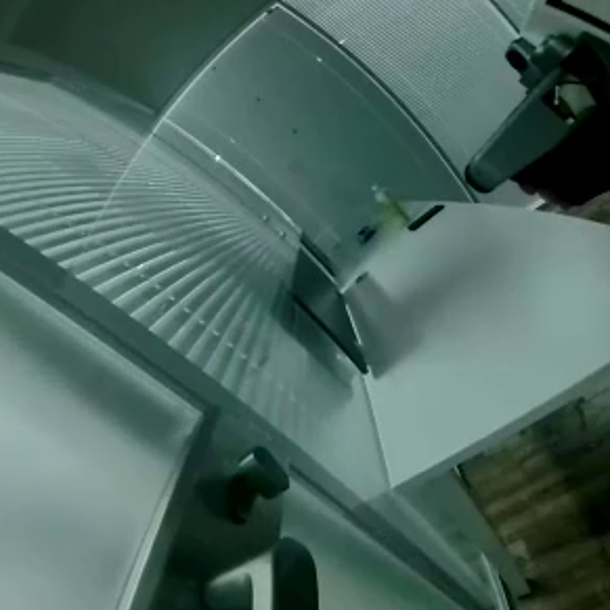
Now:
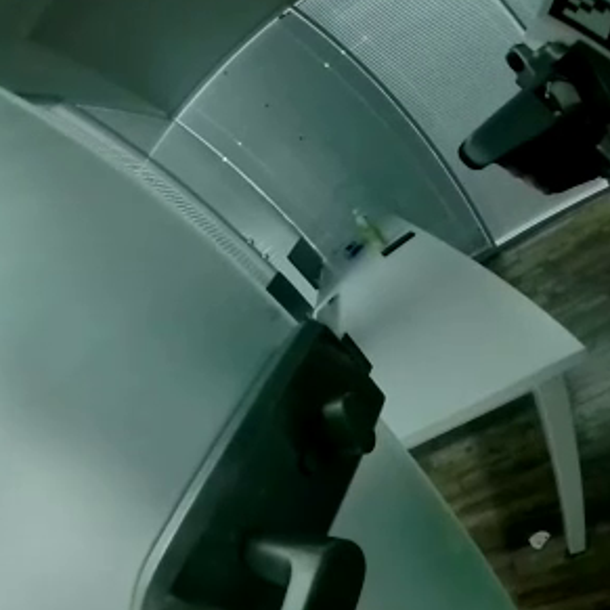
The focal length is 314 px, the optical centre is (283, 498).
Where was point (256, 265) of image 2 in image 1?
[275, 246]
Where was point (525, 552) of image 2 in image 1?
out of view
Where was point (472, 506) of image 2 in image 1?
[542, 492]
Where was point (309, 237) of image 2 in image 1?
[309, 233]
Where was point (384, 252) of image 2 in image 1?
[411, 227]
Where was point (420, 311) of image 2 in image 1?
[508, 260]
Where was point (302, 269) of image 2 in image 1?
[316, 256]
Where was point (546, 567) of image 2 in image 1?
out of view
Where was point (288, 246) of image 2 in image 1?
[294, 236]
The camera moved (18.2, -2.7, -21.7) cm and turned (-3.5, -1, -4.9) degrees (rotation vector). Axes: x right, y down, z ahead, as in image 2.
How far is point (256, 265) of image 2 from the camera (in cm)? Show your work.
In image 1: (275, 246)
Lens distortion: too large to triangulate
Estimated depth ≈ 113.3 cm
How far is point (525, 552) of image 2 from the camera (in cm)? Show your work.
In image 1: out of view, so can't triangulate
Estimated depth ≈ 88.2 cm
